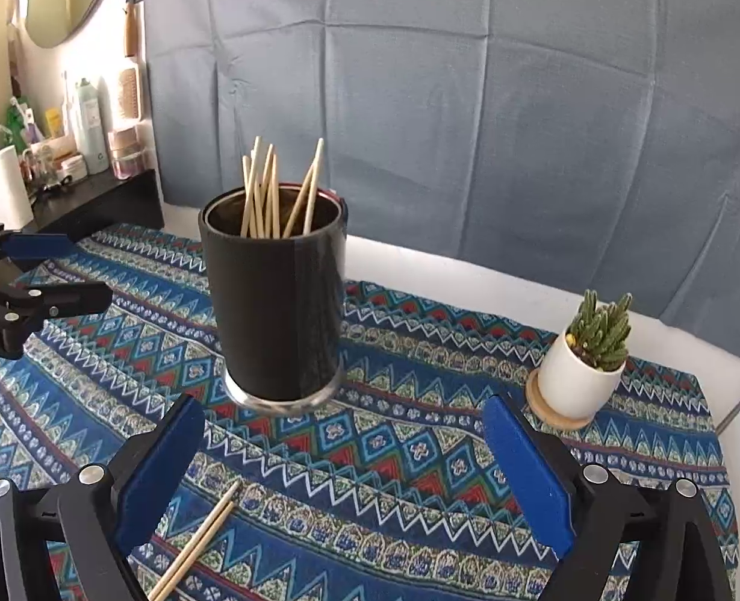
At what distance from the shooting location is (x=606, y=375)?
10.44 inches

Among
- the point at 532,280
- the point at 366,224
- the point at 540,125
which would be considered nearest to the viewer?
the point at 540,125

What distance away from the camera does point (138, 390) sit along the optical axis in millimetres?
297

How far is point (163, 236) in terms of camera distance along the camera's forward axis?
0.533m

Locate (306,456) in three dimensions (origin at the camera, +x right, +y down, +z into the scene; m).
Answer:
(-0.049, 0.123, 0.272)

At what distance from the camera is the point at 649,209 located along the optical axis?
36.8cm

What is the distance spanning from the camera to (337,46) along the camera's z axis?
1.304 ft

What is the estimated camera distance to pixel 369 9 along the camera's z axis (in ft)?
1.174

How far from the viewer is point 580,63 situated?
1.023 feet

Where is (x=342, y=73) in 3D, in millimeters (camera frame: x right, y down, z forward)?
(-30, -295, 418)

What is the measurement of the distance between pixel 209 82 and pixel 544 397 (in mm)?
634

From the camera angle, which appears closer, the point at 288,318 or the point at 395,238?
the point at 288,318

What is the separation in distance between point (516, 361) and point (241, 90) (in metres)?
0.529

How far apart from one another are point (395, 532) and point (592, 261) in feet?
1.361

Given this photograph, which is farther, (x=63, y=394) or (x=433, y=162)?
(x=433, y=162)

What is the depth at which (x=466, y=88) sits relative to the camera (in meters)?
0.381

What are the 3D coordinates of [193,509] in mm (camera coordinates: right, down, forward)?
(-126, 155, 219)

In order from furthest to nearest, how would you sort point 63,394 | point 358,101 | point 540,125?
point 358,101, point 540,125, point 63,394

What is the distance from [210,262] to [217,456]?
0.500 ft

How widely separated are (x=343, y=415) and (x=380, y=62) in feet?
1.333

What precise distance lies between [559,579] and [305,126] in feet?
1.764

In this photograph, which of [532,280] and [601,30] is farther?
[532,280]

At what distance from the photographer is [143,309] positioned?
15.41 inches
